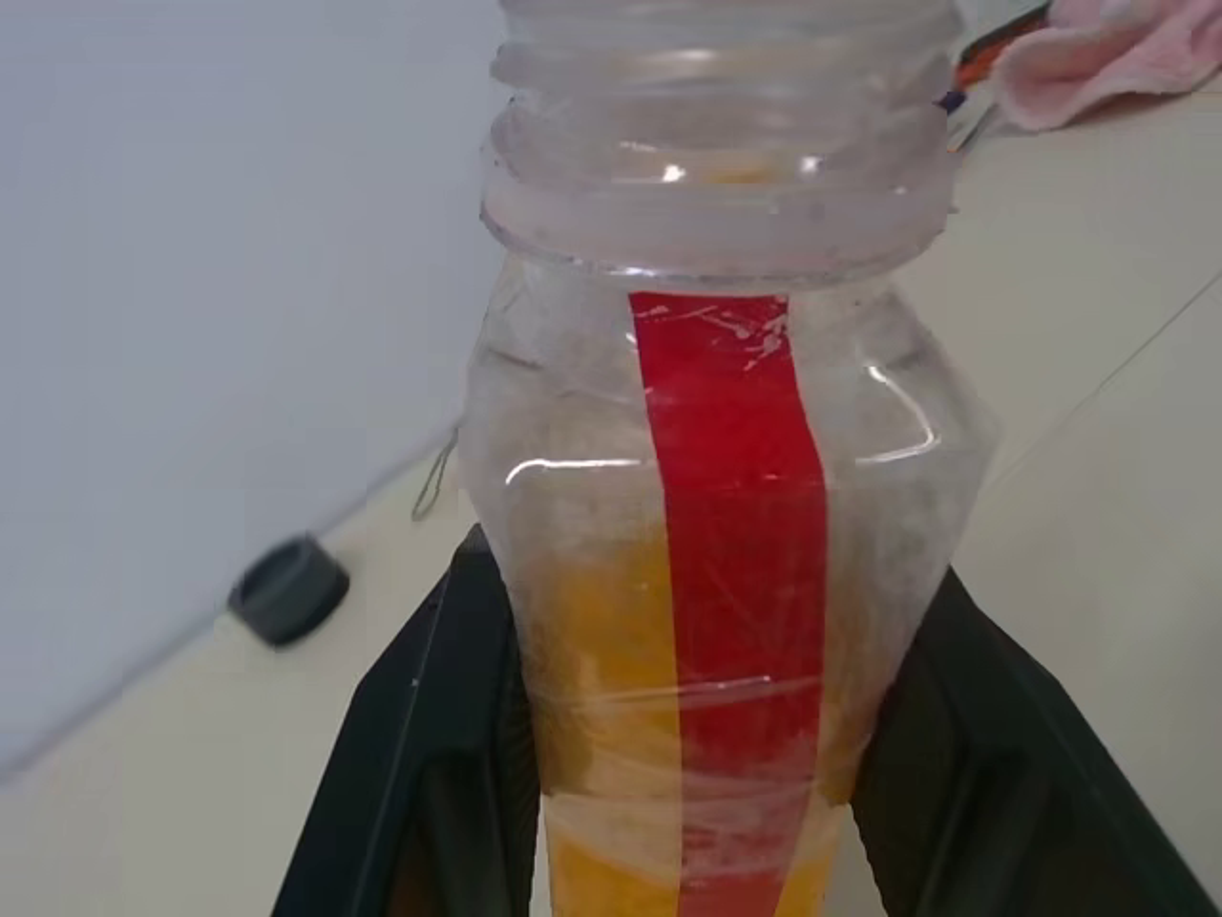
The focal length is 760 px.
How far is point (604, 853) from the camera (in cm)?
7.3
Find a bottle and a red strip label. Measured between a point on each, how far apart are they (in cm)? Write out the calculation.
Bottle: pixel (732, 505), depth ≈ 5.6 cm
Red strip label: pixel (757, 759), depth ≈ 6.5 cm
Offset in the image plane ≈ 2.3 cm
Depth offset = 6.5 − 5.6 = 0.9 cm
Straight-line distance = √(offset in the image plane² + depth offset²) = √(2.3² + 0.9²) = 2.5 cm
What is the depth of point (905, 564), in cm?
6.1
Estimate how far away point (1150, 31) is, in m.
0.436
